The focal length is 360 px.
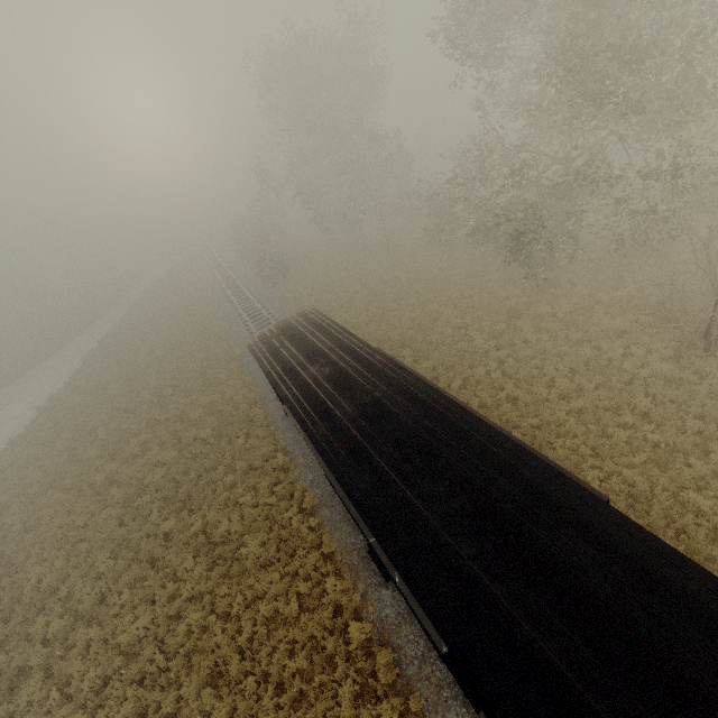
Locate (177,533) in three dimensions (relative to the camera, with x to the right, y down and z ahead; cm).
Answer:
(-774, 746, 1534)

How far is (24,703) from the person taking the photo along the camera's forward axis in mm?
11383

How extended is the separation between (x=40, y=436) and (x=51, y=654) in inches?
752

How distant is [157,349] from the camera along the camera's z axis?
33.5 metres

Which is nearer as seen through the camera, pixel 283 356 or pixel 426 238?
pixel 283 356

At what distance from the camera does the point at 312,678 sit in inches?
393

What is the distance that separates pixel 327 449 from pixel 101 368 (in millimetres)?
34387

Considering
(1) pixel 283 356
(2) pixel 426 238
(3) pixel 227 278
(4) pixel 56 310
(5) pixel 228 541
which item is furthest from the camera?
(4) pixel 56 310

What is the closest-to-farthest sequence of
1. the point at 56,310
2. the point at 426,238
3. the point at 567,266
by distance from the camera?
the point at 567,266, the point at 426,238, the point at 56,310

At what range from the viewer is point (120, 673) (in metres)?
11.6

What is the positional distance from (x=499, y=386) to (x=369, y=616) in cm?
1051

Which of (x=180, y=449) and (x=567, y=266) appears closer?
(x=180, y=449)

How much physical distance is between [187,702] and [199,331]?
2924cm

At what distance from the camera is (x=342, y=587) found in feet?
37.0

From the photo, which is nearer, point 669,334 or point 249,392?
point 669,334

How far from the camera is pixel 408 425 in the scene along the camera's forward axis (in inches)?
335

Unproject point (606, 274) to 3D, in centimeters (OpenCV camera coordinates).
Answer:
(1395, -478, 2025)

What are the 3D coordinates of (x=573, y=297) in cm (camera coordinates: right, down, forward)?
(1153, -328, 1927)

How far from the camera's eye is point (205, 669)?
34.9ft
